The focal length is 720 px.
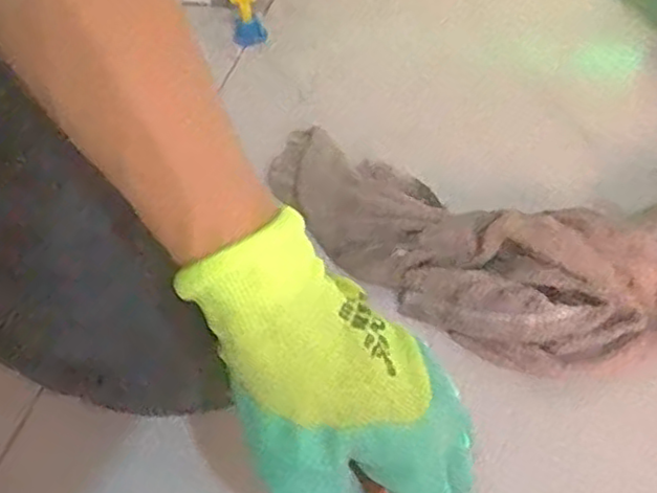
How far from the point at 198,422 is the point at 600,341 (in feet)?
0.817

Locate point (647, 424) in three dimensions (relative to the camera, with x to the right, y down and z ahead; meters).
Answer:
(0.187, 0.104, 0.419)

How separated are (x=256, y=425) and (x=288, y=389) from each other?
2.4cm

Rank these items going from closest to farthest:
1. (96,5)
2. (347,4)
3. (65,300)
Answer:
(96,5) → (65,300) → (347,4)

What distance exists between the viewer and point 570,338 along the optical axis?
0.432m

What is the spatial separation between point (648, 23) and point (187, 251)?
1.868 ft

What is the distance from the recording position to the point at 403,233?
50.1cm

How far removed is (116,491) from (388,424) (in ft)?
0.731

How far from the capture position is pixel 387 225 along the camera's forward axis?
1.668 ft

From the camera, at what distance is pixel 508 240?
0.464 meters

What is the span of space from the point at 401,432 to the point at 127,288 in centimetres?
21.2

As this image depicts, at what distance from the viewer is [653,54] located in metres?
0.648

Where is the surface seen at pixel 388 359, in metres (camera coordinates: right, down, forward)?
(0.024, 0.045, 0.290)

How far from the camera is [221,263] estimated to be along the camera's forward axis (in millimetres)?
277

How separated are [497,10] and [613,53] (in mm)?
142

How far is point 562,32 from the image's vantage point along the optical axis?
725mm

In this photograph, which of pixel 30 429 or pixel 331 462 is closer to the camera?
pixel 331 462

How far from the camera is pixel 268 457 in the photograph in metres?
0.286

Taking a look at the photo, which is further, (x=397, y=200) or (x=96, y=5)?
(x=397, y=200)

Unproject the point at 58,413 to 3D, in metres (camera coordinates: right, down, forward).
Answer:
(-0.167, 0.103, 0.455)

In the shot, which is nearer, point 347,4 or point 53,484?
point 53,484

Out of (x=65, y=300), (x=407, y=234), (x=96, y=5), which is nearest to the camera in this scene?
(x=96, y=5)

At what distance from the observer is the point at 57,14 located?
0.263m
